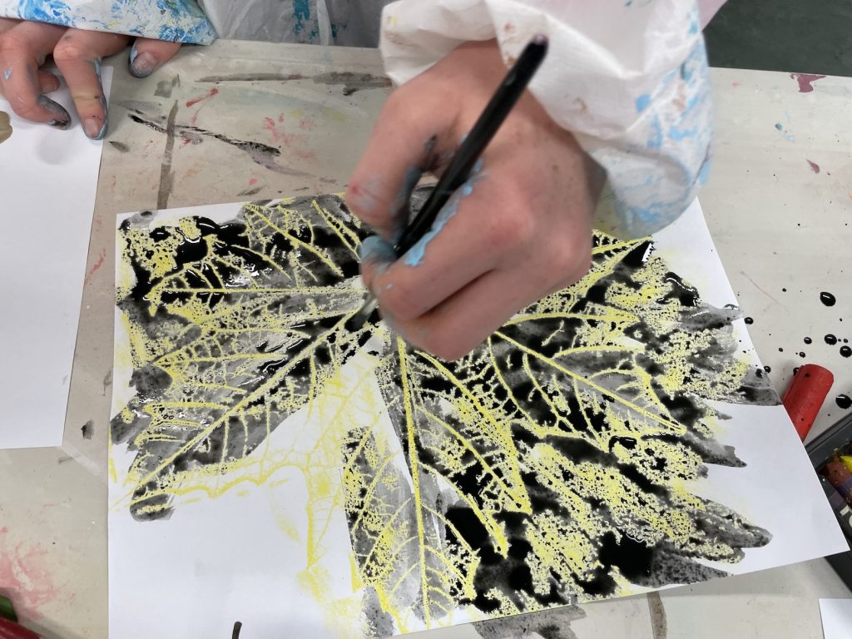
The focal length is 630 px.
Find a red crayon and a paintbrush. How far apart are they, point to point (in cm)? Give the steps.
Red crayon: pixel (807, 396), depth ≈ 33.8 cm
Paintbrush: pixel (465, 156), depth ≈ 20.3 cm
Difference across the image ≈ 21.2 cm
Depth difference = 33.8 - 20.3 = 13.5 cm
Total distance = sqrt(difference across the image^2 + depth difference^2) = sqrt(21.2^2 + 13.5^2) = 25.1 cm
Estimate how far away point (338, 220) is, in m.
0.370
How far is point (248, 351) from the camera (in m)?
0.337
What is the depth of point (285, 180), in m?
0.384
